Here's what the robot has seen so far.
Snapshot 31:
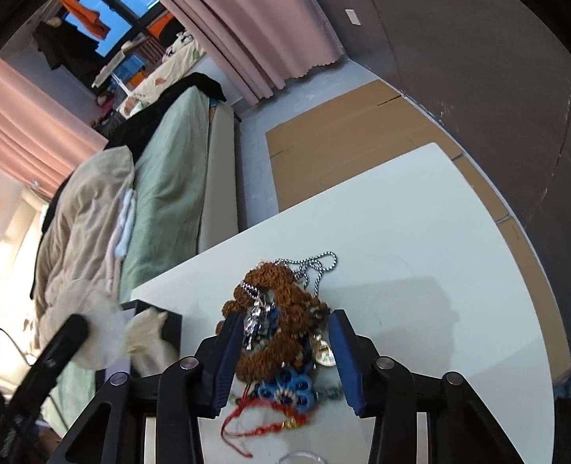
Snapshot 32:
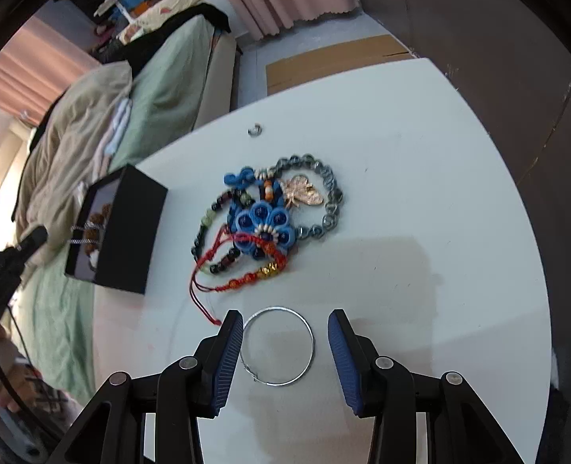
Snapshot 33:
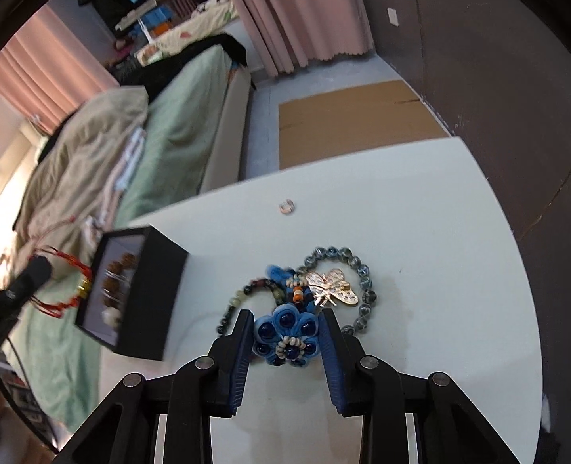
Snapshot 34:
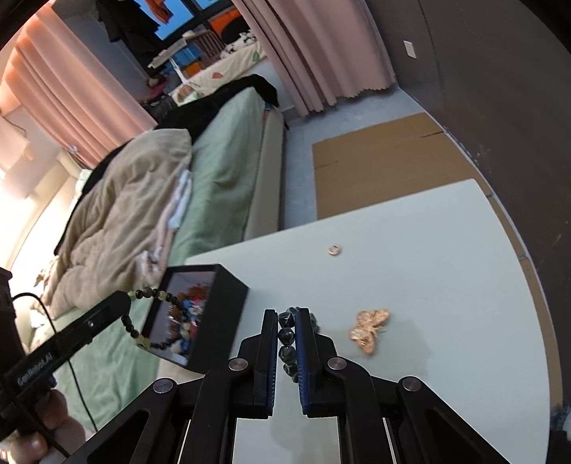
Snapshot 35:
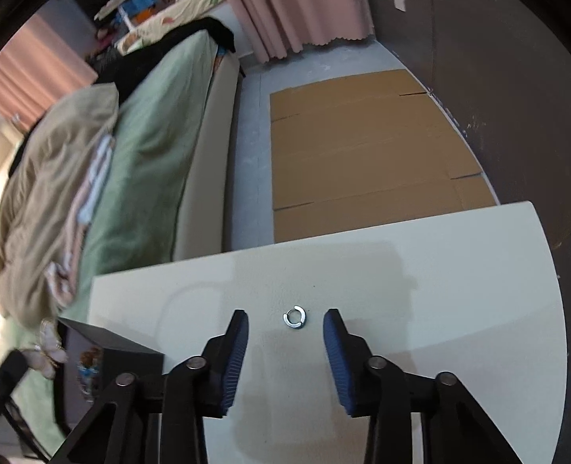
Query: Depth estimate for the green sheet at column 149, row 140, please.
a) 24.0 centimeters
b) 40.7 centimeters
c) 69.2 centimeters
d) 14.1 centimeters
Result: b
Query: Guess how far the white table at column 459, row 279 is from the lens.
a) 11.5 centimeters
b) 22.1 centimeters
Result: a
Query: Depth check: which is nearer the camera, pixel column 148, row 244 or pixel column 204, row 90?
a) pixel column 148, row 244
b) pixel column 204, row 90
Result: a
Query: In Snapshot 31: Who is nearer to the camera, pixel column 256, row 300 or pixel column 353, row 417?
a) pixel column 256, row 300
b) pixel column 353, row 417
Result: b
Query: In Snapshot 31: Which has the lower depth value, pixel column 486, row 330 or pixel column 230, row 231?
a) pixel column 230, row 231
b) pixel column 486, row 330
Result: b
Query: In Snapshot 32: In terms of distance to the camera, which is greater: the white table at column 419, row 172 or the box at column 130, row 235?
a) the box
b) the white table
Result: a
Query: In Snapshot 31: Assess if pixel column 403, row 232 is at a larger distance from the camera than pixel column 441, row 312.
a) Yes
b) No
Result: a
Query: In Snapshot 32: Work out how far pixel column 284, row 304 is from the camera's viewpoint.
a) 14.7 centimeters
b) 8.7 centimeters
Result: a
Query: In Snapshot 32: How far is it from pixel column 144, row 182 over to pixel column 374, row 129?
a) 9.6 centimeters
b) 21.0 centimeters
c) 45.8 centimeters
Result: b
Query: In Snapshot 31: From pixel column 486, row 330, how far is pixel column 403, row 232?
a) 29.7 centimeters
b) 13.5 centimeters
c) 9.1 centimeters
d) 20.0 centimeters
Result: c
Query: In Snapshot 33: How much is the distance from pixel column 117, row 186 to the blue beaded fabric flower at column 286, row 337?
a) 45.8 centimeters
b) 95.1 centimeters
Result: a
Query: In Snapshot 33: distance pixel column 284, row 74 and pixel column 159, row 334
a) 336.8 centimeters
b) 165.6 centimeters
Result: b
